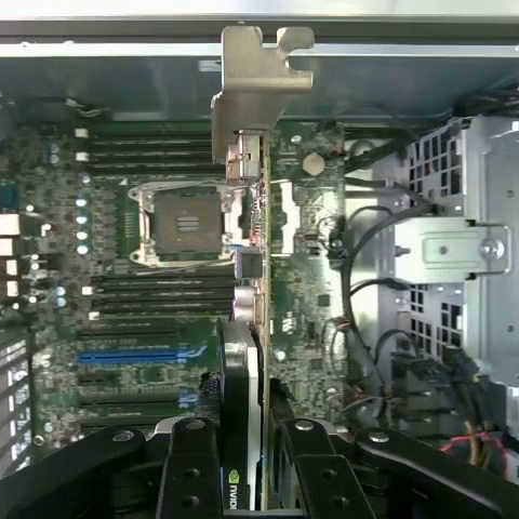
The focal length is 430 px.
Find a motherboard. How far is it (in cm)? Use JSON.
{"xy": [124, 287], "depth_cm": 37.7}
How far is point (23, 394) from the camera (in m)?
0.362
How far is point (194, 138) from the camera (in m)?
0.376
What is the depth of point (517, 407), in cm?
30.7
